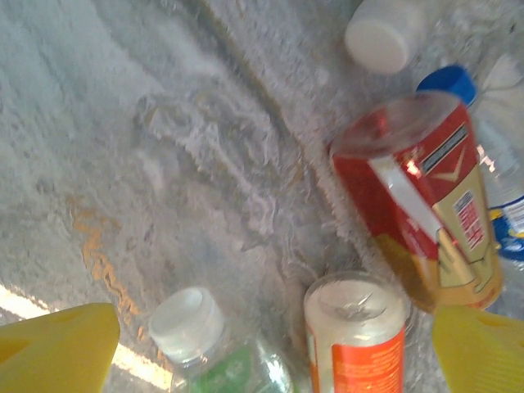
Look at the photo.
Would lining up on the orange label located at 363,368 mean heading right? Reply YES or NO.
YES
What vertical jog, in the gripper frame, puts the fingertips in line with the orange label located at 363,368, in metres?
down by 0.087 m
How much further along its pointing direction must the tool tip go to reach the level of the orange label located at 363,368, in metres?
0.047 m
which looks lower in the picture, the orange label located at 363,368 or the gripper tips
the orange label located at 363,368
